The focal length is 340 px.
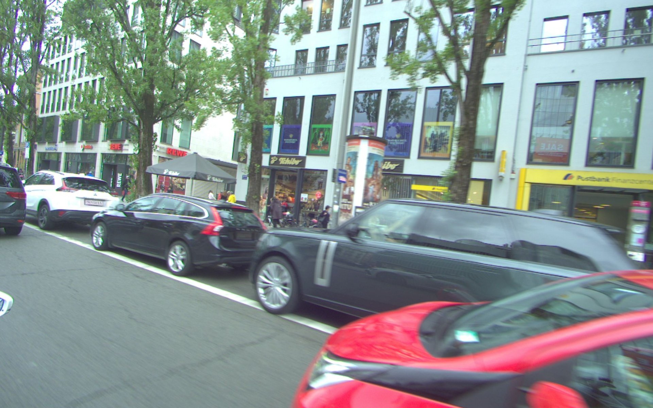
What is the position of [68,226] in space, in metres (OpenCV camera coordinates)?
(-8.26, 0.42, 10.66)

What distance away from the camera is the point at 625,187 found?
13.2m

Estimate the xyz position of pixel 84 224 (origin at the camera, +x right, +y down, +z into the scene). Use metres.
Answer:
(-7.24, 0.33, 9.98)

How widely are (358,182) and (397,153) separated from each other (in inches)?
265

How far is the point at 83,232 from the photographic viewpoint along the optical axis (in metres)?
9.97

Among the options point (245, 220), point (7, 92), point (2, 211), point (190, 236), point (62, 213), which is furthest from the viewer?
point (7, 92)

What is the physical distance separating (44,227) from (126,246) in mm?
4428

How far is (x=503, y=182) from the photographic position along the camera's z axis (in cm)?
1522

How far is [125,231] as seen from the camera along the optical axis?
23.3 ft

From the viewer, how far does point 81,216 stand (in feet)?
31.5

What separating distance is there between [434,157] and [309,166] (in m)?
7.30

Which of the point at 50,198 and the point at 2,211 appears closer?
the point at 2,211

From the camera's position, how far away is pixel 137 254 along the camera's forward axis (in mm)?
7672

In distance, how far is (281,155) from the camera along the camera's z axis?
834 inches

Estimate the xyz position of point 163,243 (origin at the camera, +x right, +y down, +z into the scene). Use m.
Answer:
(-3.21, 0.58, 6.56)

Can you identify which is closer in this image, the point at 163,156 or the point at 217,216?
the point at 217,216

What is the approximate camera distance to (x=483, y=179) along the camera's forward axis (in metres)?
15.7

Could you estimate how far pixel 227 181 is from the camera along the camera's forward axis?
49.3ft

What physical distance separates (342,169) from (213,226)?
5.44m

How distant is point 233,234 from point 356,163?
6469 millimetres

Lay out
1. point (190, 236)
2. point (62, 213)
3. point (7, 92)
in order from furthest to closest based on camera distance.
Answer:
point (7, 92)
point (62, 213)
point (190, 236)

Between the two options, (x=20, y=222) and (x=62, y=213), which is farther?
(x=62, y=213)

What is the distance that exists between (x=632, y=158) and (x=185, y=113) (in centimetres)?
2024
